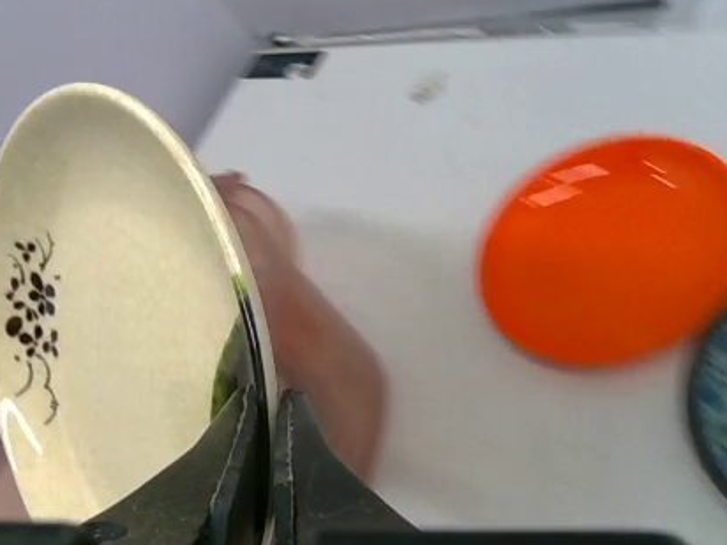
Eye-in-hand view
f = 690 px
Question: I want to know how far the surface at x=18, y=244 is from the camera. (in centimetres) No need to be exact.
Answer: About 21 centimetres from the camera.

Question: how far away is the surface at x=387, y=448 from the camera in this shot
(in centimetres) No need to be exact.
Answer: Its depth is about 43 centimetres.

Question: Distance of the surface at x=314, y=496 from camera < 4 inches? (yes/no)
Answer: yes

